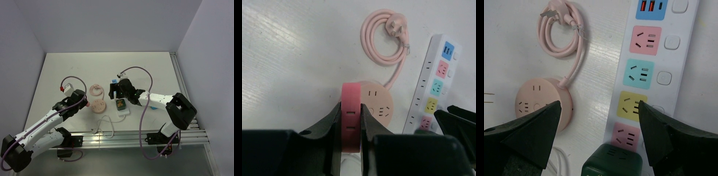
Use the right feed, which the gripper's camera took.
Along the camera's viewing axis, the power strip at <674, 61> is 6.5 in out.
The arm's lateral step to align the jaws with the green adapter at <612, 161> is 0.6 in to the right.
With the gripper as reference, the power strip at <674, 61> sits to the right.
